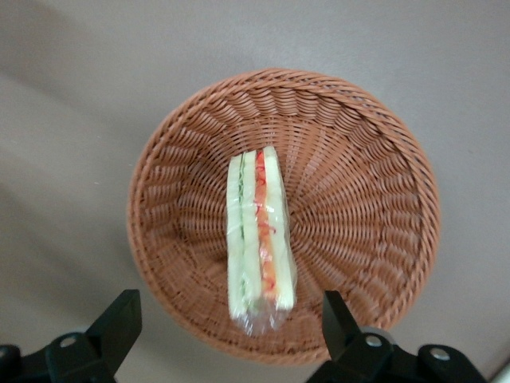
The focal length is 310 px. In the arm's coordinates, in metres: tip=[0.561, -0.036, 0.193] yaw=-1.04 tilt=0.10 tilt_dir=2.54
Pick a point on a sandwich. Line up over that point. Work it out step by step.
Sandwich: at (259, 238)
Where the gripper would land: (251, 238)
Gap right in the image ≈ 0.007 m
Gap up in the image ≈ 0.000 m
Image right, in the arm's axes = (cos(yaw), sin(yaw)) = (cos(-1.04), sin(-1.04)) = (0.506, -0.862)
Image up, in the arm's axes = (-sin(yaw), cos(yaw)) = (0.862, 0.506)
Move = gap right × image right + gap up × image up = 0.007 × (0.506, -0.862) + 0.000 × (0.862, 0.506) = (0.004, -0.006) m
Goal = tip + move = (0.561, -0.036) + (0.004, -0.006) = (0.565, -0.042) m
Distance to move = √(0.004² + (-0.006)²) = 0.007 m
Lined up to begin with (within 0.02 m)? 0.007 < 0.02, so yes
